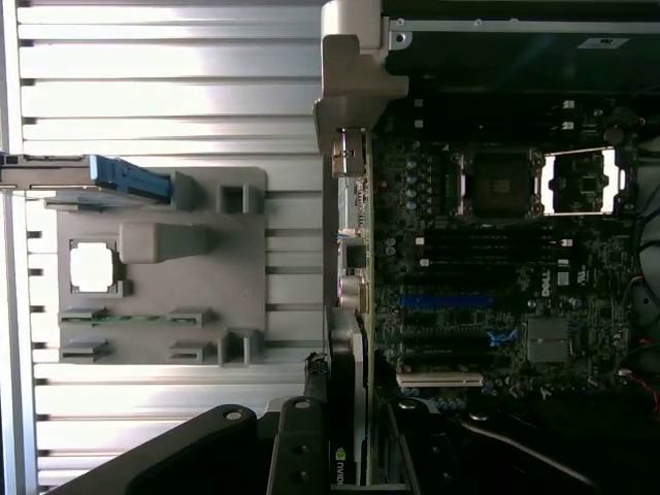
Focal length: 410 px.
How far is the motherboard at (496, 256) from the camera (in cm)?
41.5
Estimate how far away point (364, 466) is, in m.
0.129
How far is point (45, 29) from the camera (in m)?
0.422
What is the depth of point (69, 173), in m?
0.272
